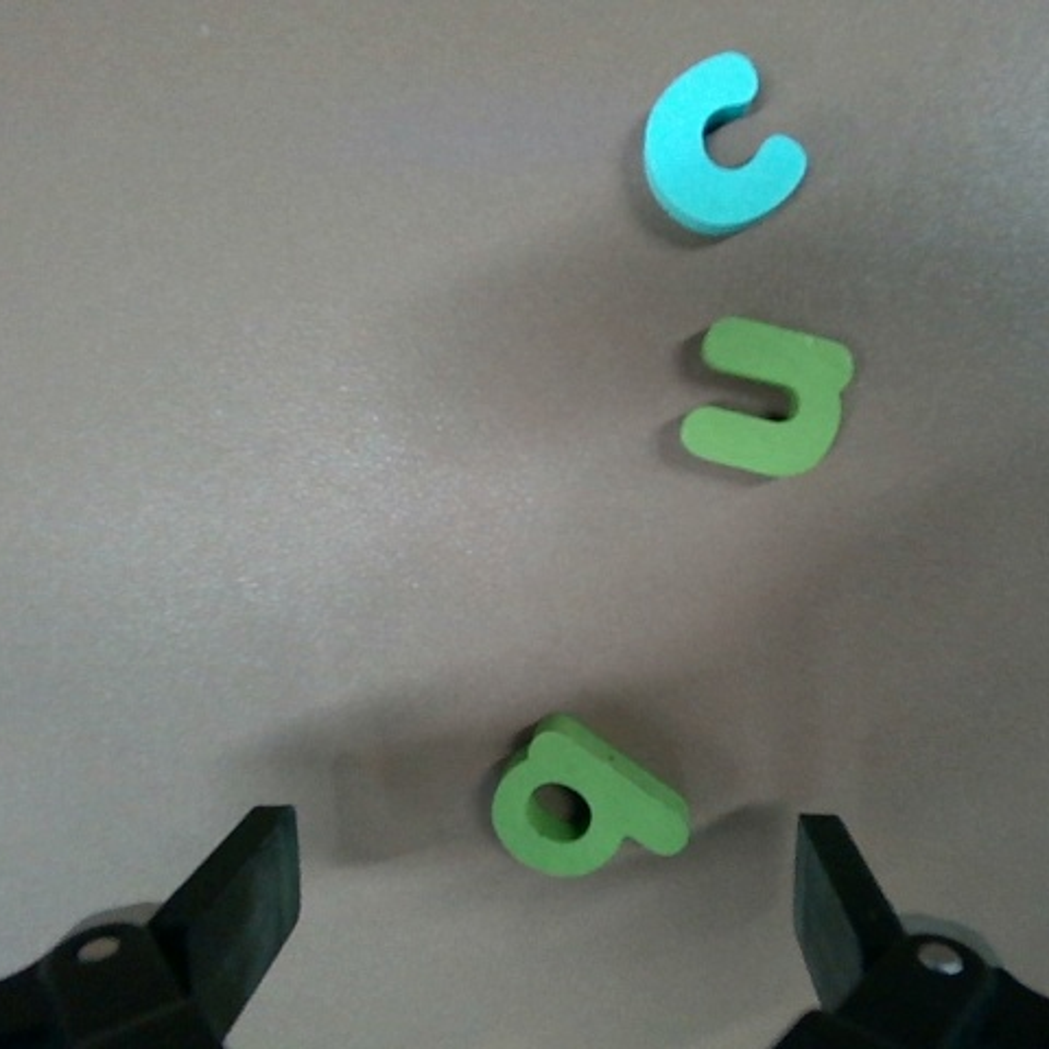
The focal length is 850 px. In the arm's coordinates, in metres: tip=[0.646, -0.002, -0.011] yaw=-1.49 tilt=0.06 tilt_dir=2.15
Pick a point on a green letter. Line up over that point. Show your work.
Green letter: at (584, 803)
Going straight down, the gripper lands at: (548, 854)
Offset right in the picture ≈ 0.008 m
Offset up in the picture ≈ 0.014 m
Picture right, in the arm's axes = (cos(yaw), sin(yaw)) = (cos(-1.49), sin(-1.49)) = (0.081, -0.997)
Picture up, in the arm's axes = (-sin(yaw), cos(yaw)) = (0.997, 0.081)
Move = offset right × picture right + offset up × picture up = 0.008 × (0.081, -0.997) + 0.014 × (0.997, 0.081) = (0.015, -0.007) m
New position = tip + move = (0.646, -0.002) + (0.015, -0.007) = (0.661, -0.009) m
Distance to move = √(0.015² + (-0.007)²) = 0.017 m
Lined up already (within 0.02 m)? 0.017 < 0.02, so yes
